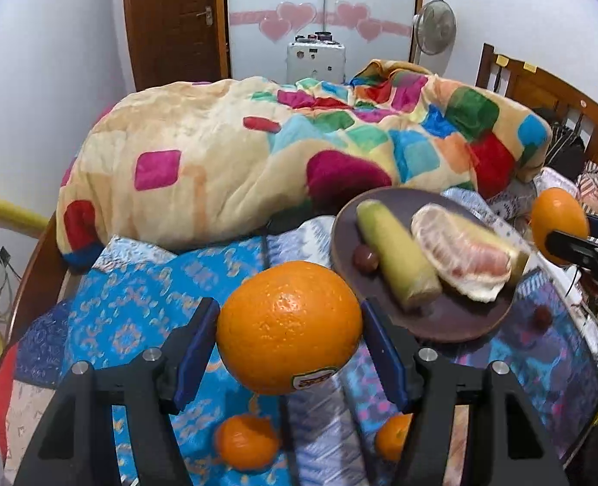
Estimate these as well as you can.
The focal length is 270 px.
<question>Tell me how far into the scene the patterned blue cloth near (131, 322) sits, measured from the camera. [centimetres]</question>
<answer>The depth is 18.9 cm.</answer>
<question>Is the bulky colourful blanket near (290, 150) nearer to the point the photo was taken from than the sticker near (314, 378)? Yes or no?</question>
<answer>no</answer>
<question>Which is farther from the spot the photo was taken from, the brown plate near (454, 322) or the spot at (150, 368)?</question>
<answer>The brown plate near (454, 322), it's more distant.</answer>
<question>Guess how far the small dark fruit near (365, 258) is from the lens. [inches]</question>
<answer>Roughly 8.5 in from the viewpoint.</answer>
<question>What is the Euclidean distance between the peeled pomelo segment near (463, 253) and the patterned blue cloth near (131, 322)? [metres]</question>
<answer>Roughly 0.293 m in a straight line.</answer>
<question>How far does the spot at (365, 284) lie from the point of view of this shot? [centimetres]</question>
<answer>The camera is 20.9 cm from the spot at (365, 284).</answer>
